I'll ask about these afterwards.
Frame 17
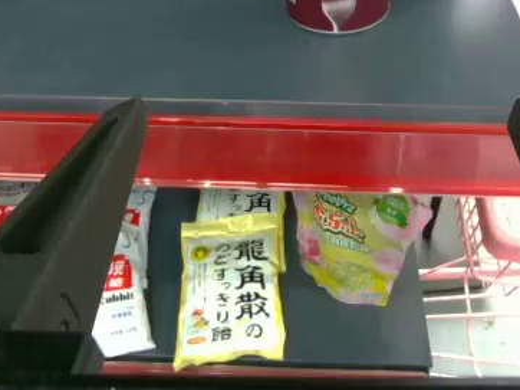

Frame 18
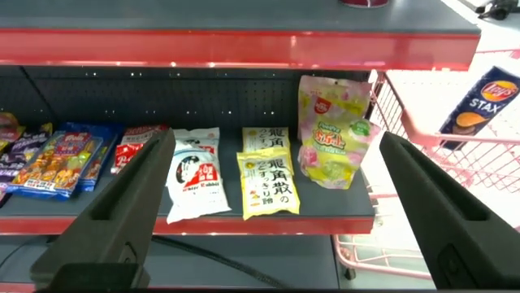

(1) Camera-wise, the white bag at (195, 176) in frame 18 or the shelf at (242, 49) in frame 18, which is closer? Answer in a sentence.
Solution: The shelf sits closer.
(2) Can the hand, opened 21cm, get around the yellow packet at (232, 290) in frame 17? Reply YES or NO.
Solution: YES
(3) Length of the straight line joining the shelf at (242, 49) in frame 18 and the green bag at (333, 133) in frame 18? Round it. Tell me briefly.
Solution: roughly 32cm
